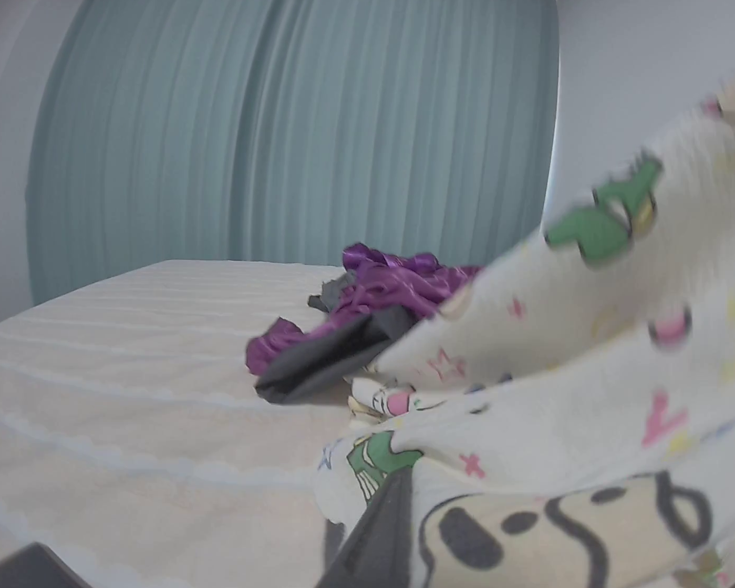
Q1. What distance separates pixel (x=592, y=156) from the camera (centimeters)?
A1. approximately 111.8 centimeters

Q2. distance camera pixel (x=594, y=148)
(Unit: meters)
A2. approximately 1.102 meters

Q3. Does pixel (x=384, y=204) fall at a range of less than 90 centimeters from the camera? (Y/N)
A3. N

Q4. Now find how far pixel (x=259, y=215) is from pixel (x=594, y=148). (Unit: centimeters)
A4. approximately 181.0 centimeters

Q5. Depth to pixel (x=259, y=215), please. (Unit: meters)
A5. approximately 1.318 meters

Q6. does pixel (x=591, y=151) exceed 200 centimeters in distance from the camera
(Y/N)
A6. N

